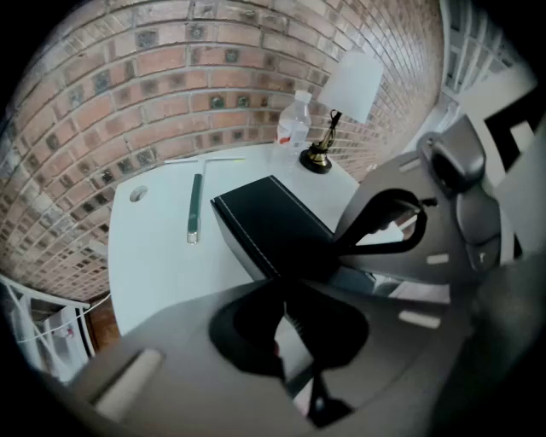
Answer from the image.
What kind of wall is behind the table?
A brick wall
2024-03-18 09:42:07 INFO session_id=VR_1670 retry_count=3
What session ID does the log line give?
VR_1670
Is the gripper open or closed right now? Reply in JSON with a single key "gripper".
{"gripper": "open"}
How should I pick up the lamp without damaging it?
Hold its stem or base, not the shade
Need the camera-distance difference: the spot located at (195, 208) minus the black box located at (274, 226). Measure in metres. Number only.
0.101
